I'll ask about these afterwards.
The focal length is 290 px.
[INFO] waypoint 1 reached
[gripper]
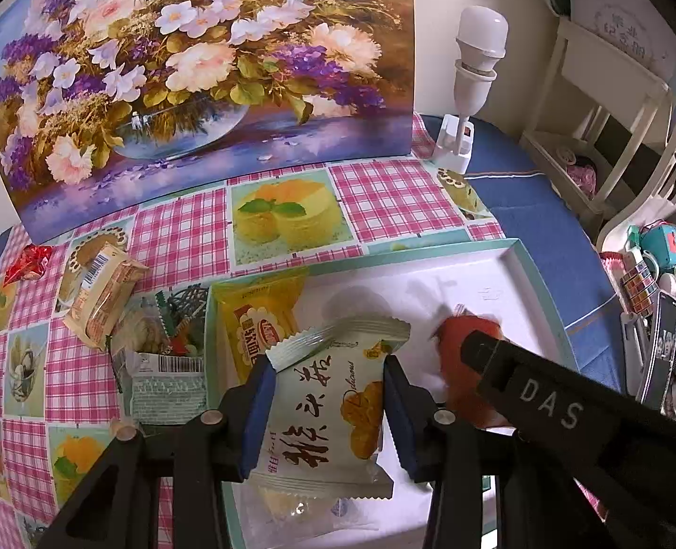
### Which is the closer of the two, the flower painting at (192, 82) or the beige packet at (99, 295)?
beige packet

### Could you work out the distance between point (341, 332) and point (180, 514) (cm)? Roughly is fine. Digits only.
9

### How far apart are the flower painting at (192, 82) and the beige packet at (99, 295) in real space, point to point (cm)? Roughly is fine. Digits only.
23

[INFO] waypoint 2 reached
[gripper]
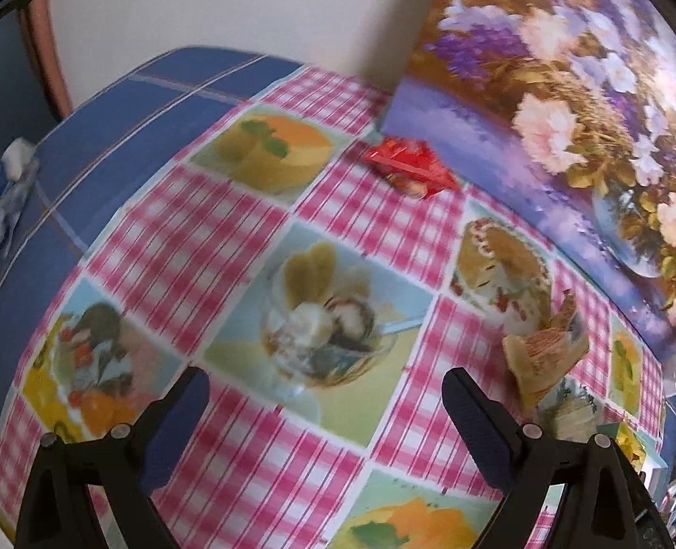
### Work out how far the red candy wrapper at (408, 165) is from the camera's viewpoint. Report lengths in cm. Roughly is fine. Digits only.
19

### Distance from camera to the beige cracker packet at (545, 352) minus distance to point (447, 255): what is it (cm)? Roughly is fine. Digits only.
-6

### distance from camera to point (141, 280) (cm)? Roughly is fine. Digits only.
17

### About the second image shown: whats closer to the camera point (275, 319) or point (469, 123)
point (275, 319)

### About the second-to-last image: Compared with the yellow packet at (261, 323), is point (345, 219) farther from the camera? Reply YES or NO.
YES

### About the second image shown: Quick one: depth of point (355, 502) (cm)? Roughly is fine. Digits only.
13

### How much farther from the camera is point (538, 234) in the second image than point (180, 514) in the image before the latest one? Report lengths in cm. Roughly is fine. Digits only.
22

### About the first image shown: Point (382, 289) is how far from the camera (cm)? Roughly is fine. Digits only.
25

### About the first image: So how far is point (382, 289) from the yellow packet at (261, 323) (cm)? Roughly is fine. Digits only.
11

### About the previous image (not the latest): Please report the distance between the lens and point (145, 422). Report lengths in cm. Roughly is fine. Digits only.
14

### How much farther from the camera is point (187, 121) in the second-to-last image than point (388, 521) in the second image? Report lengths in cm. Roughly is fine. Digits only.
13

